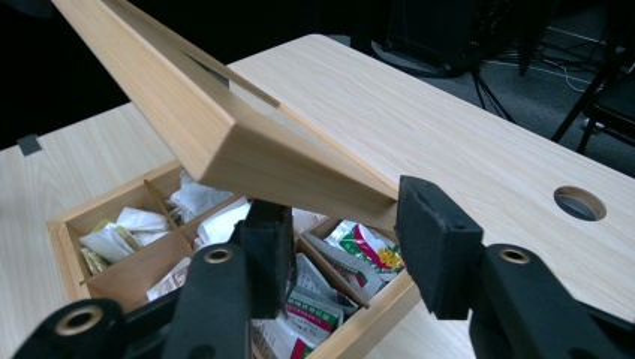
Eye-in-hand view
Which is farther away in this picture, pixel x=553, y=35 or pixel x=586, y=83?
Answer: pixel x=553, y=35
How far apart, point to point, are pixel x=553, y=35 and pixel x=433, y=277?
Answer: 2583 millimeters
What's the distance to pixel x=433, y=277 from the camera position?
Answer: 76 millimeters
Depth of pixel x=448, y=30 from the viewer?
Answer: 1584 millimeters
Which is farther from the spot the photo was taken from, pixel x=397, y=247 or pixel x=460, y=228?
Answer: pixel x=397, y=247
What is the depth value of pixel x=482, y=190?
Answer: 371 millimeters
